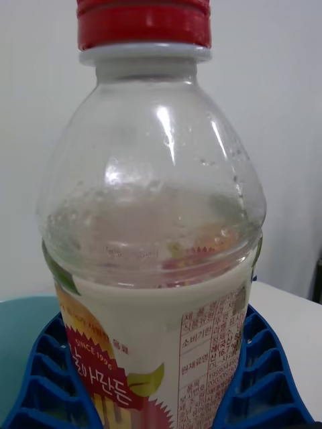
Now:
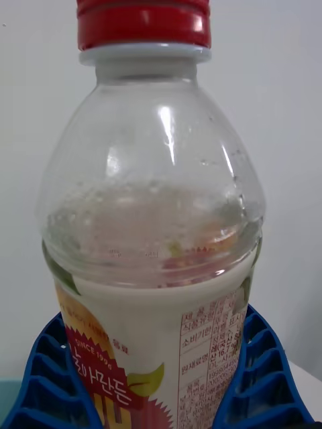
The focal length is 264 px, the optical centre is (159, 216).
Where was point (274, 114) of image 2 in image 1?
[228, 50]
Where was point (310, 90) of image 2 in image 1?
[258, 26]
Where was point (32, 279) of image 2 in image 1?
[23, 215]
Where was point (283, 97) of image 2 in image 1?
[235, 33]
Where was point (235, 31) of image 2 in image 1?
out of view
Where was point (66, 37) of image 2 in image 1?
out of view
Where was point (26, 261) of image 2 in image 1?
[14, 197]
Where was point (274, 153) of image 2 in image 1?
[231, 90]
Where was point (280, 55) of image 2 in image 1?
out of view
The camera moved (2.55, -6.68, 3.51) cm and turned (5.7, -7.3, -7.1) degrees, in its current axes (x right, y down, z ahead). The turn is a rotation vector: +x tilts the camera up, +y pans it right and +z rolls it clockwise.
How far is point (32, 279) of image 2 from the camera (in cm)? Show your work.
Match in image 1: (23, 215)
Lens distortion: small
Without the rotation = (23, 215) rotated by (-5.7, 7.3, 7.1) degrees = (62, 227)
Disparity in y = 227 - 279 = -52 px
Pixels from centre = 227 - 216 = 11 px
Depth = (focal length * move down - pixels from centre * move ahead) / disparity = (264 * (-6.68) - 11 * 3.51) / (-52) = (-1763.52 - 38.61) / (-52) = -1802.13 / (-52) = 34.7 cm
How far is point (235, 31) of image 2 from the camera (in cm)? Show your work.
Match in image 1: out of view, so can't triangulate
Estimated depth ≈ 41.9 cm
